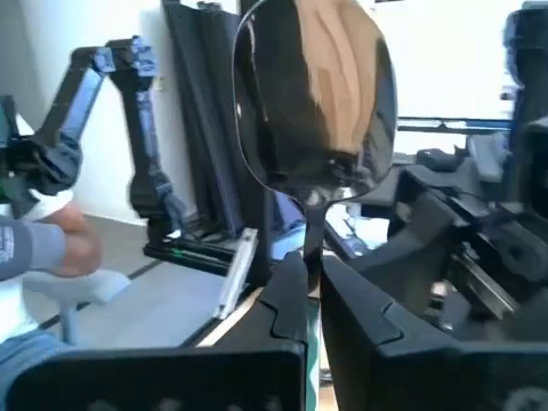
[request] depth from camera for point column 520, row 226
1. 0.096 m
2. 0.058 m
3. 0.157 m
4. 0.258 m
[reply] 3.
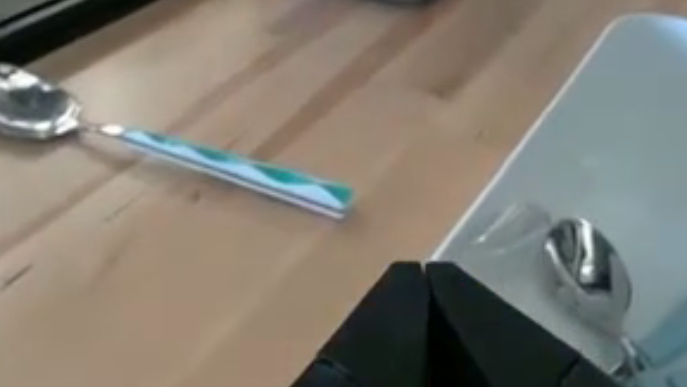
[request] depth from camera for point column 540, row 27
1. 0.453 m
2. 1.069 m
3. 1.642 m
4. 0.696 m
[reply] 1.
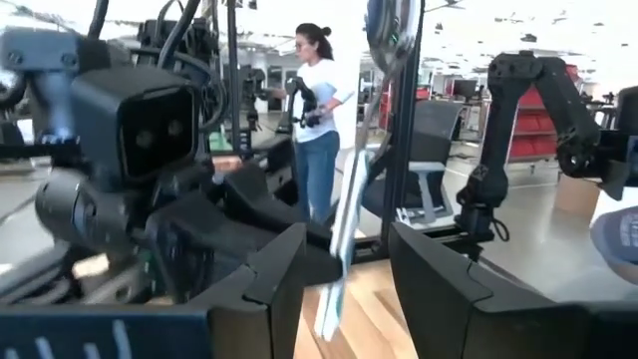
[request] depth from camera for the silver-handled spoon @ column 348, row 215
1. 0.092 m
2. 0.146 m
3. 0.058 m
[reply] 2.
